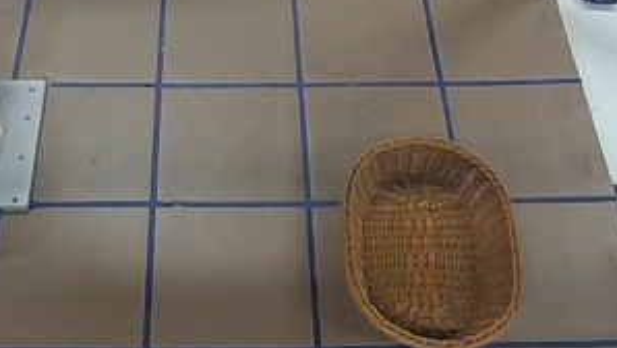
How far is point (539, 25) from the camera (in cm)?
136.3
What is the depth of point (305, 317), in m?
1.087
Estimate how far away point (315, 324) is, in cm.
108.3
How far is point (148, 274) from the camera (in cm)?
112.3
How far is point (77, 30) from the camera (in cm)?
136.3
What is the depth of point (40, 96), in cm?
128.4
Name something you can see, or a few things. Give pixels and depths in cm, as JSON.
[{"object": "woven wicker basket", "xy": [431, 224], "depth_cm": 114.1}]
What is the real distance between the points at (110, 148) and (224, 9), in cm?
36.7
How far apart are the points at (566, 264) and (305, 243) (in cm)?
38.5
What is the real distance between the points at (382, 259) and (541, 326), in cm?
24.0
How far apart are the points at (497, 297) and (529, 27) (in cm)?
58.2
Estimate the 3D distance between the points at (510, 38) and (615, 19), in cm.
28.8
